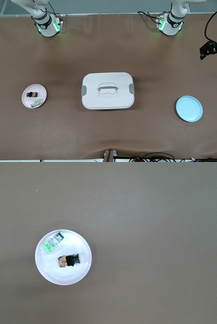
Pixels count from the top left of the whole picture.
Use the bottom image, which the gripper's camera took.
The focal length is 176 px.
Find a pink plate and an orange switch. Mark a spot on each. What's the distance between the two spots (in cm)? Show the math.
Pink plate: pixel (46, 272), depth ≈ 59.0 cm
Orange switch: pixel (68, 260), depth ≈ 56.0 cm
Gap across the image ≈ 8.8 cm
Depth gap = 59.0 − 56.0 = 3.0 cm
Total distance = √(gap across the image² + depth gap²) = √(8.8² + 3.0²) = 9.3 cm
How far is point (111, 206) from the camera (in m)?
0.552
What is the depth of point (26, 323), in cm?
63.6
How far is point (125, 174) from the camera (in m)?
0.533
